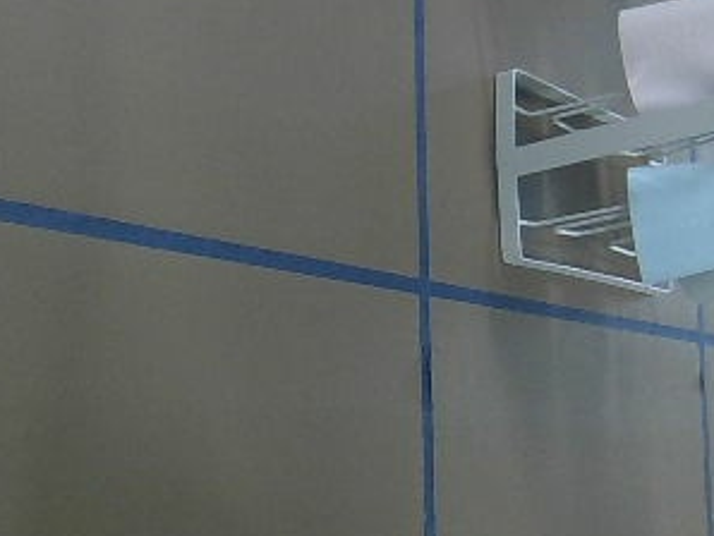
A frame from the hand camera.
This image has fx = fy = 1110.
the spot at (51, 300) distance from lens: 0.480 meters
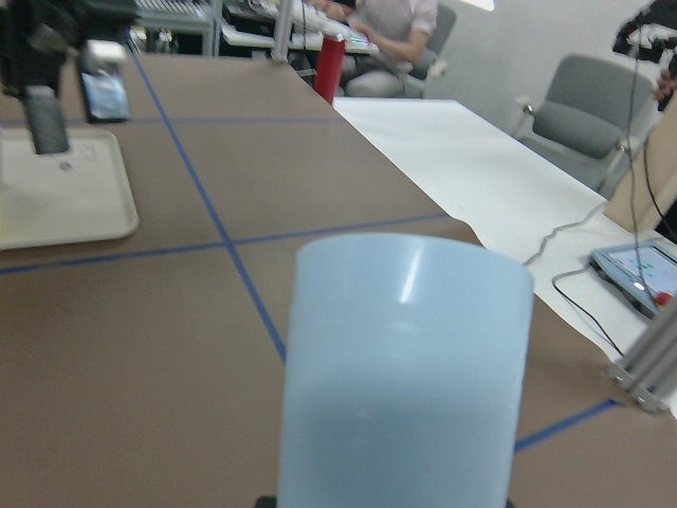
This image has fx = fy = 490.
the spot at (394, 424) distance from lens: 0.112 meters
